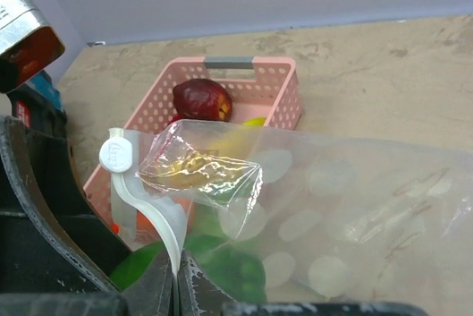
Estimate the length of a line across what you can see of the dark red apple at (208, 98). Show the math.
Real size ~ 8.6 cm
Opposite edges: (173, 97), (232, 100)
Size in the image = sqrt((232 - 173)**2 + (100 - 97)**2) = 59 px
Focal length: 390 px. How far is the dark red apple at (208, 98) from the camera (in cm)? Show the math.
Distance from the camera = focal length * real size / size in the image = 390 * 8.6 / 59 = 56.8 cm
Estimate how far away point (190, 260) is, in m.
0.123
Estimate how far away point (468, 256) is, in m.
0.352
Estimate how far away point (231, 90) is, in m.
0.580
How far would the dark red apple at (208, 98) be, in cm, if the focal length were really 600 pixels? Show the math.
Distance from the camera = focal length * real size / size in the image = 600 * 8.6 / 59 = 87.5 cm
